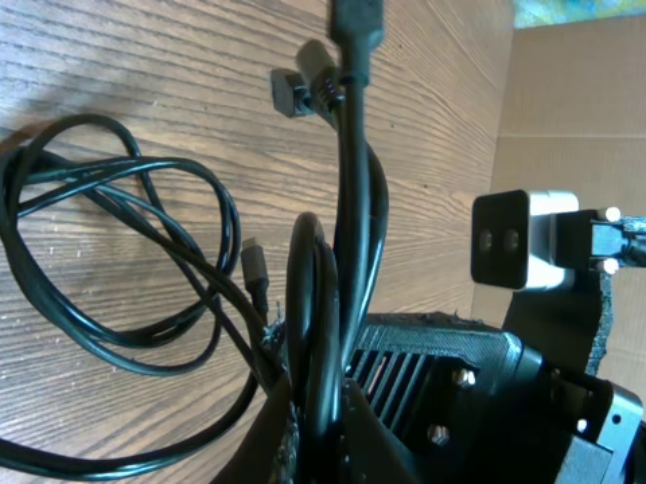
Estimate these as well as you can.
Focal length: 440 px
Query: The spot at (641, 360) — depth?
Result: 76.2 centimetres.
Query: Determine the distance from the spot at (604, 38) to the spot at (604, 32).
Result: 1.0 centimetres.
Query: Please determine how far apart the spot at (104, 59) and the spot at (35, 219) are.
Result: 8.2 centimetres.
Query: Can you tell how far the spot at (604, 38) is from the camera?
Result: 79.2 centimetres.
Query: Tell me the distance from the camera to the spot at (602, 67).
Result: 79.5 centimetres.
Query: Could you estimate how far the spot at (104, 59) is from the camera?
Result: 20.9 centimetres.
